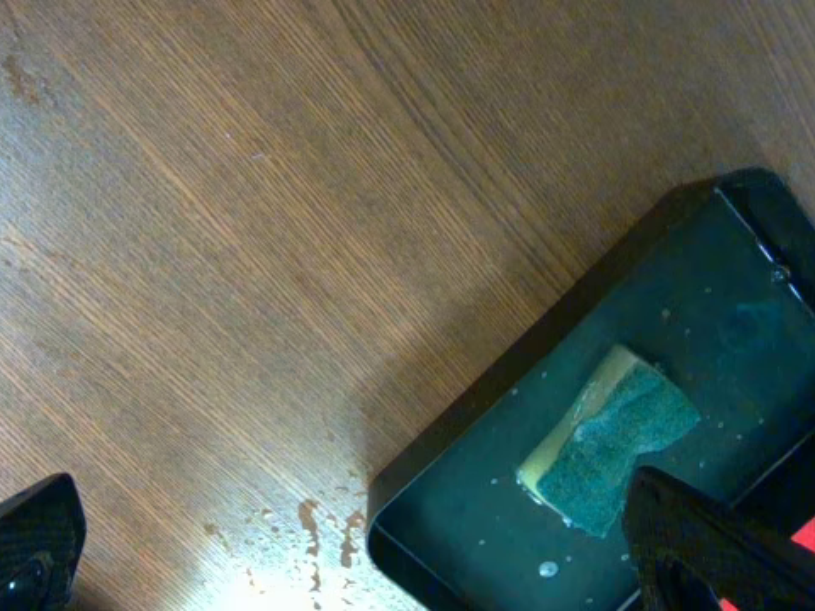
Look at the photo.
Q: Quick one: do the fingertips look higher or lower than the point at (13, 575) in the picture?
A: In the picture, the fingertips appear higher than the point at (13, 575).
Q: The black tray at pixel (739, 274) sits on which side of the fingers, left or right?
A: I'm going with right.
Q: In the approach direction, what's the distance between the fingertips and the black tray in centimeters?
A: 21.2 centimeters more.
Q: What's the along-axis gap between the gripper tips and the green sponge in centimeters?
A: Close to 16.0 centimeters.
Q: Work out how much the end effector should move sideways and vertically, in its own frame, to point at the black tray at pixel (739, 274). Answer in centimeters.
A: You'd move 21.3 centimeters right and 4.6 centimeters down.
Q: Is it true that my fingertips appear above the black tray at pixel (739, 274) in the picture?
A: No.
